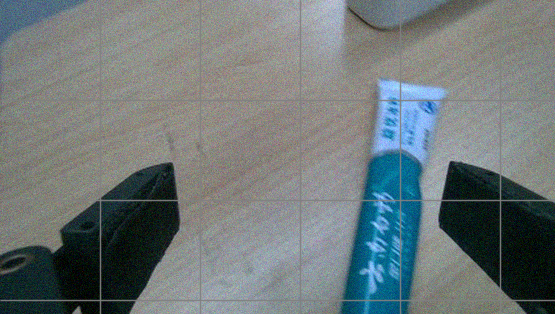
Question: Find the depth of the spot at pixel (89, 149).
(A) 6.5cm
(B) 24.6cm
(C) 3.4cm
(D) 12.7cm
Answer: (B)

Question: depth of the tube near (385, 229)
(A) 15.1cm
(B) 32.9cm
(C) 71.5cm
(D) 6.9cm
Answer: (A)

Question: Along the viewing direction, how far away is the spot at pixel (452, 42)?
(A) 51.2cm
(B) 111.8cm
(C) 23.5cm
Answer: (C)

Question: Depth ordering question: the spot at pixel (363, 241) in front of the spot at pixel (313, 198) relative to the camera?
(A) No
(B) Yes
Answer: (B)

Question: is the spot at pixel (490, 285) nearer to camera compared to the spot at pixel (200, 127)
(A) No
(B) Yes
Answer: (B)

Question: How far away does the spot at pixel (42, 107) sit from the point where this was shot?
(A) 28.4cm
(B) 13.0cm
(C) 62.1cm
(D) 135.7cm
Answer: (A)

